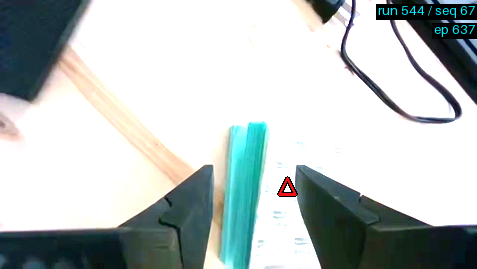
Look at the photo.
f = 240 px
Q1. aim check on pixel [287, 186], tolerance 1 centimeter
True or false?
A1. false

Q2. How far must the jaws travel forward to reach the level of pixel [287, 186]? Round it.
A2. 3 centimeters

